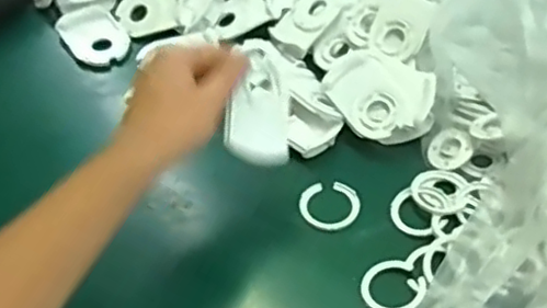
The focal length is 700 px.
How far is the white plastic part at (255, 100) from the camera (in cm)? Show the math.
Opposite edges: (256, 48), (255, 165)
Actual size ≈ 9.3 cm
Size in the image = √((256 - 255)² + (165 - 48)²) = 117 px
Distance = focal length × actual size / size in the image = 700 × 9.3 / 117 = 55.6 cm
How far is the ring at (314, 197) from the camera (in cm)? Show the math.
Opposite edges: (297, 207), (360, 207)
Actual size ≈ 5.6 cm
Size in the image = 360 - 297 = 63 px
Distance = focal length × actual size / size in the image = 700 × 5.6 / 63 = 62.2 cm
